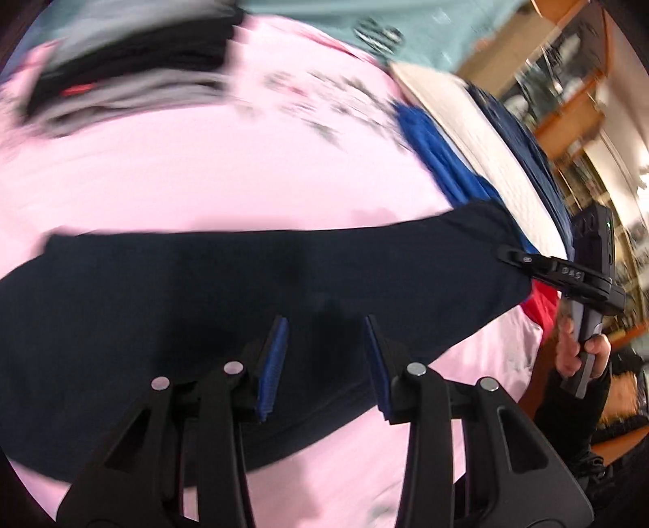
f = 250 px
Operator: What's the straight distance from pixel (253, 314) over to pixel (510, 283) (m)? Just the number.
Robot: 0.262
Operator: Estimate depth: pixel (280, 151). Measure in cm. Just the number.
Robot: 26.1
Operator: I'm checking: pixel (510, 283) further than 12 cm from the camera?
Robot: Yes.
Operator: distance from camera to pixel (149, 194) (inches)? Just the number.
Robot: 6.9
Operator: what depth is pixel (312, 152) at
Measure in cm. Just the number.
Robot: 28.4
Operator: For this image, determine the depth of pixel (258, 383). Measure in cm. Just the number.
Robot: 7.2
